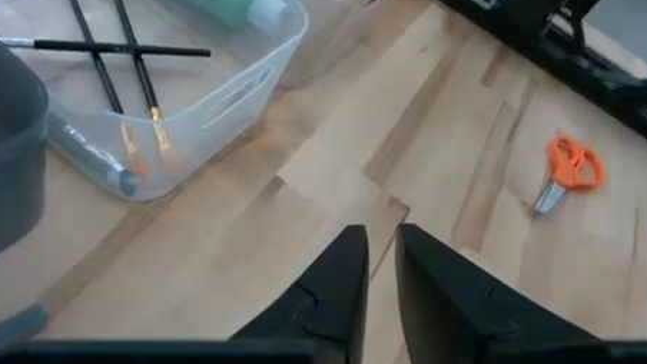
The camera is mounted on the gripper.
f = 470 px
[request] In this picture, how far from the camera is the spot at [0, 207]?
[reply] 19.6 cm
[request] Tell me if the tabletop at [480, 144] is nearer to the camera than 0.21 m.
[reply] no
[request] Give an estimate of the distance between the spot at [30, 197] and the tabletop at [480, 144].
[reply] 32.5 cm
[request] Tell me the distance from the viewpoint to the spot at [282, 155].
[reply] 31.6 cm
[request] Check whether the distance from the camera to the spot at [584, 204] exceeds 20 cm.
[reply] yes
